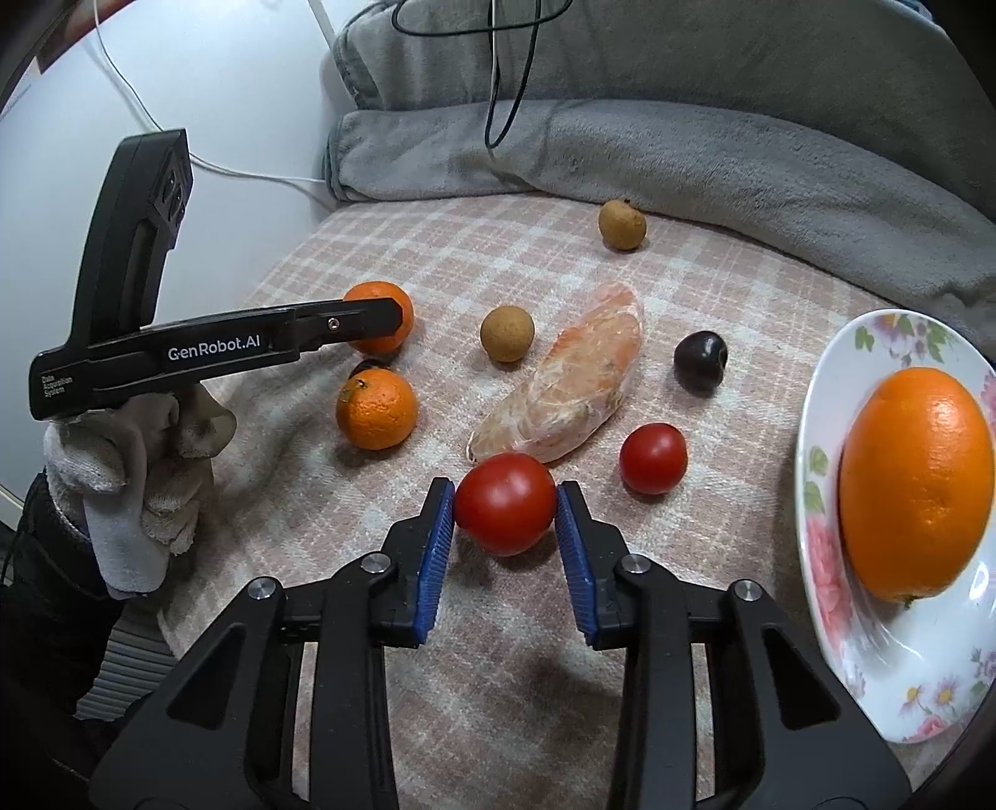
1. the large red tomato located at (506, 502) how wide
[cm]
~3.1 centimetres
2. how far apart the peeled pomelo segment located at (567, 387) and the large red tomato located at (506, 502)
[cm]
~4.8 centimetres
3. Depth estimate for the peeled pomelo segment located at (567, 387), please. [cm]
~13.5 centimetres
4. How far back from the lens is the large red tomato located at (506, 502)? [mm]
~108 millimetres
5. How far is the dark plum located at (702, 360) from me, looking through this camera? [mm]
~136 millimetres
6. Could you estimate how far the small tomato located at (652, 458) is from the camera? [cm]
~11.8 centimetres
